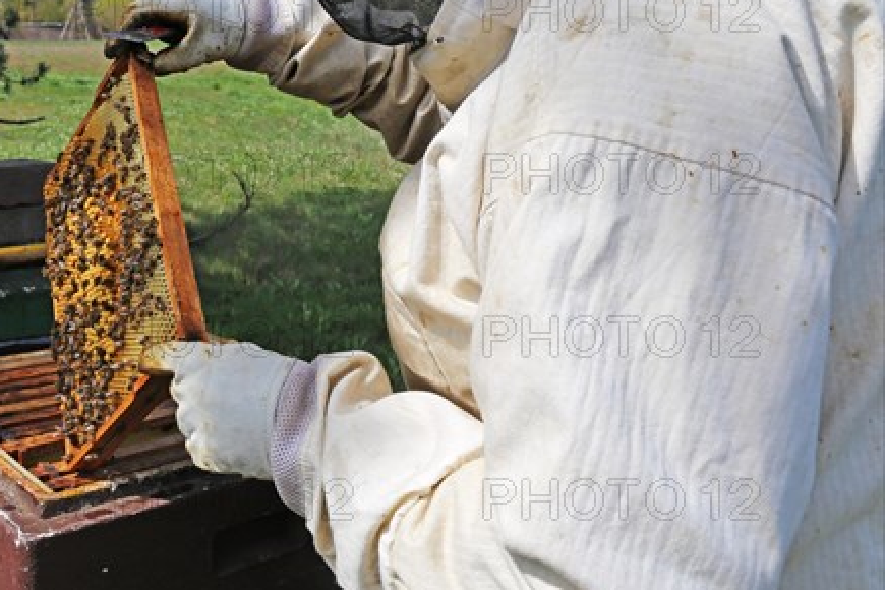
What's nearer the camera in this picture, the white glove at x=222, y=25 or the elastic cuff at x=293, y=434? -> the elastic cuff
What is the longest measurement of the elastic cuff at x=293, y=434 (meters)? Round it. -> 0.11 m
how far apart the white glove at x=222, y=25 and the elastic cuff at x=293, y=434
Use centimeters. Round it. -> 52 cm
